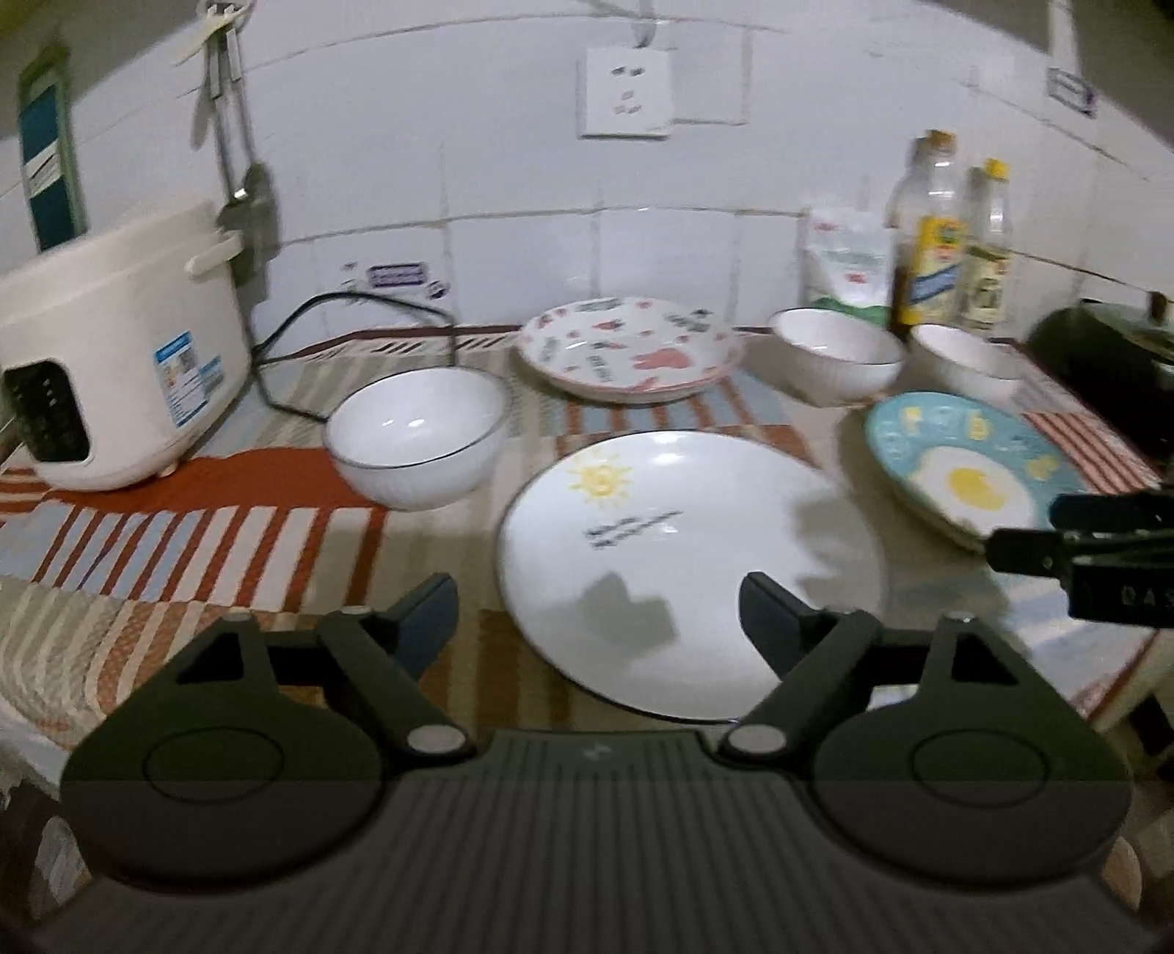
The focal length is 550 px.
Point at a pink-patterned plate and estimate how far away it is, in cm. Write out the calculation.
Location: (605, 349)
Opposite edges: (519, 351), (743, 351)
Size in pixels = 743 - 519 = 224 px
Real size ≈ 19.7 cm
Distance from the camera = focal length · real size / size in pixels = 550 · 19.7 / 224 = 48.4 cm
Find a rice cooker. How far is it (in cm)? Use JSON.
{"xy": [128, 385], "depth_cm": 29.9}
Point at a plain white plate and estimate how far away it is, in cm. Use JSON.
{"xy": [625, 551], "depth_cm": 29.7}
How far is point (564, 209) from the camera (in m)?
0.512
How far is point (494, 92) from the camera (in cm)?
43.4
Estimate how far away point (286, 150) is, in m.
0.434
